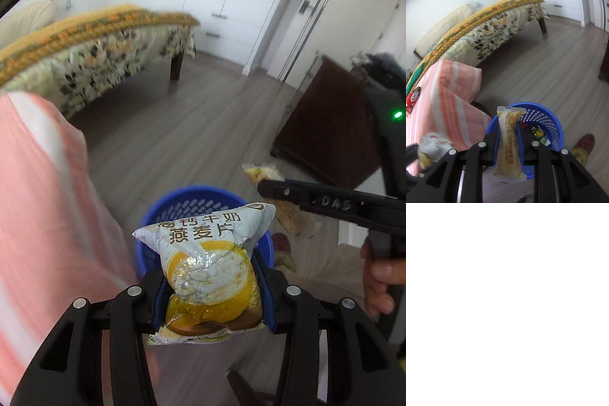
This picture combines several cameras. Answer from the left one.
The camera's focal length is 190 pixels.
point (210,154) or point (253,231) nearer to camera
point (253,231)
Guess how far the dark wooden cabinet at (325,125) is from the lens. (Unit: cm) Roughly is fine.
63
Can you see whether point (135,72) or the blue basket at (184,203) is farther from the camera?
point (135,72)
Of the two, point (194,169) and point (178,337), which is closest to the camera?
point (178,337)
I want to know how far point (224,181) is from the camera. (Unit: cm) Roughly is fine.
75
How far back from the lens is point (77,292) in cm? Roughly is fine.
9
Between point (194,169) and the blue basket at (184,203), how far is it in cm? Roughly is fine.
35
